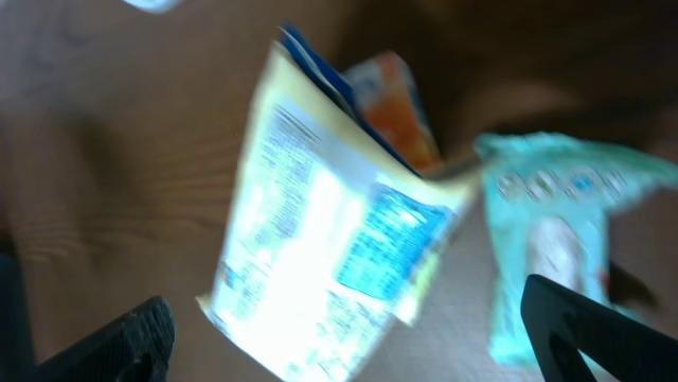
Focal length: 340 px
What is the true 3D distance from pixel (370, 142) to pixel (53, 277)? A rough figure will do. Around 52 centimeters.
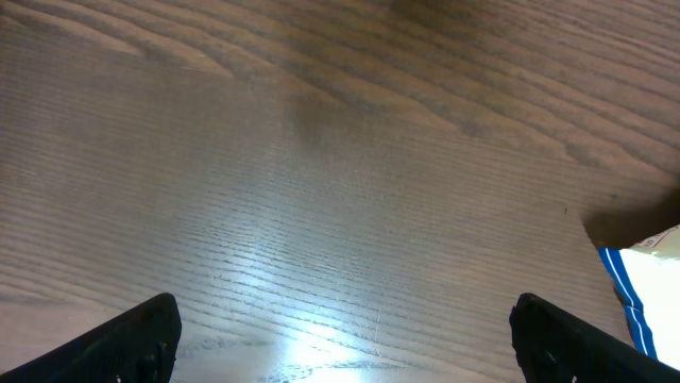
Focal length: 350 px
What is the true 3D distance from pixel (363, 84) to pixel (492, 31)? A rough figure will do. Around 10 centimeters.
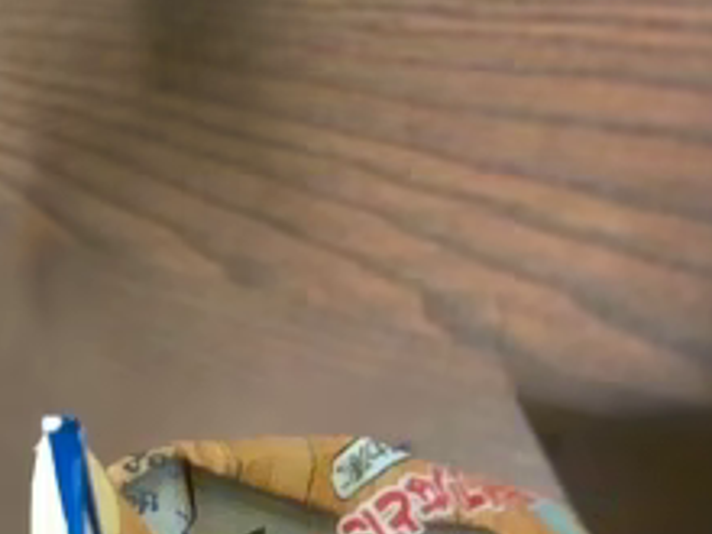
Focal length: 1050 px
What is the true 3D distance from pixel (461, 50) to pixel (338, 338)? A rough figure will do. Around 9 centimeters.
